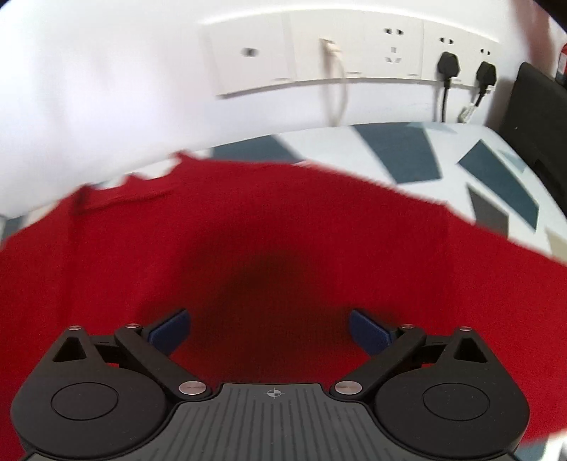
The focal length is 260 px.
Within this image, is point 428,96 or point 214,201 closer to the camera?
point 214,201

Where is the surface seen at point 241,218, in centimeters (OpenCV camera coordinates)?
(-2.5, -2.2, 20.8)

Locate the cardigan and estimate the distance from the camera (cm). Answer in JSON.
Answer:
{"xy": [283, 220], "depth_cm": 20.1}

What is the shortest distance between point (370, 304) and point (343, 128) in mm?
232

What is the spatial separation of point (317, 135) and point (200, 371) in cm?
27.6

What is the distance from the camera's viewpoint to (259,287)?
0.178 m

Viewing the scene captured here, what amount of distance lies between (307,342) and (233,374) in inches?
1.96

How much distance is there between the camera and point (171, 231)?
220mm

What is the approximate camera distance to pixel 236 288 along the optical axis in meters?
0.180

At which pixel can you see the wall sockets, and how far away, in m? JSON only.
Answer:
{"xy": [354, 53], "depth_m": 0.234}

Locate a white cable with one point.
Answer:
[344, 88]

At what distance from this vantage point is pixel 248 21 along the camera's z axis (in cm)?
19.9

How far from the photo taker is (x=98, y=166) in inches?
11.94

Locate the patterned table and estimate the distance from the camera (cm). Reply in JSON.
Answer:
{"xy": [407, 149], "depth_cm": 26.5}

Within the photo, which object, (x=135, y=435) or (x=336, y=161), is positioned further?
(x=336, y=161)

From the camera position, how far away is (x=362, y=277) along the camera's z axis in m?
0.171

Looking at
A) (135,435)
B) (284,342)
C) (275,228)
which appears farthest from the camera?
(275,228)

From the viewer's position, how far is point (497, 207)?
202 mm

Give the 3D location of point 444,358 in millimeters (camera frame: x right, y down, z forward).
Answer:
(52, 34, 62)

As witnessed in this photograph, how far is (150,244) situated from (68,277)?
106 millimetres

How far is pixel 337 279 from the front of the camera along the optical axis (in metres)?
0.173
